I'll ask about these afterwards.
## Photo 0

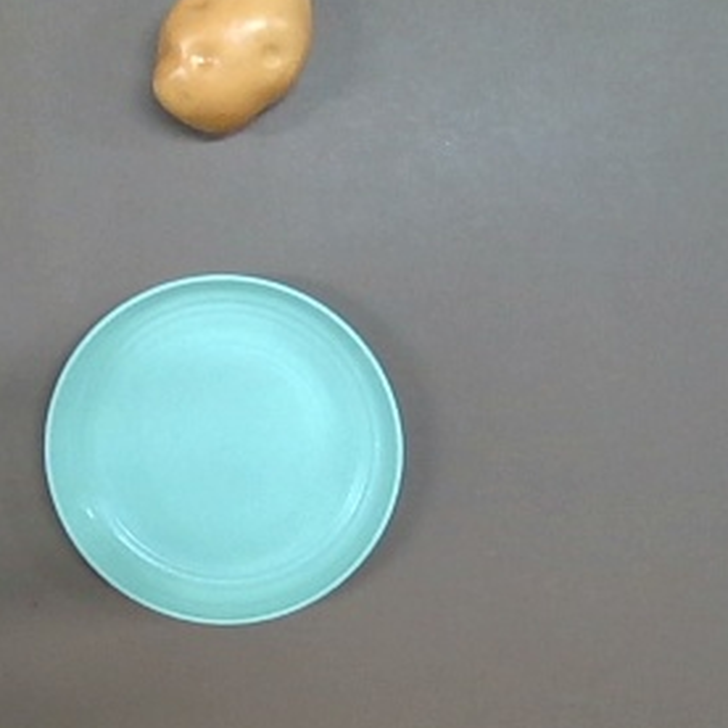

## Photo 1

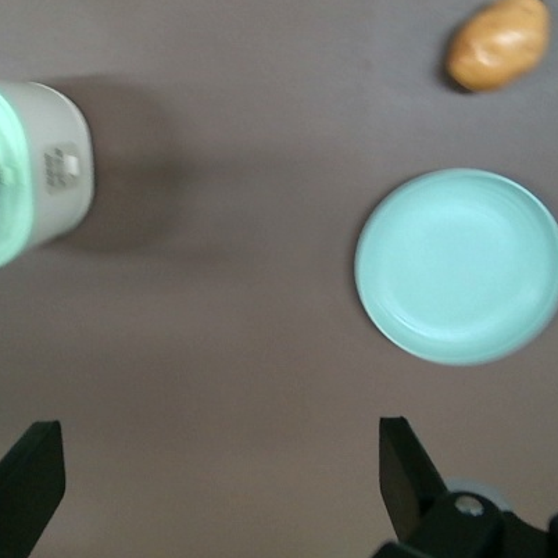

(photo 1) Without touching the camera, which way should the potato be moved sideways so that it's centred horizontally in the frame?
left
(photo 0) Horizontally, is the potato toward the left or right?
left
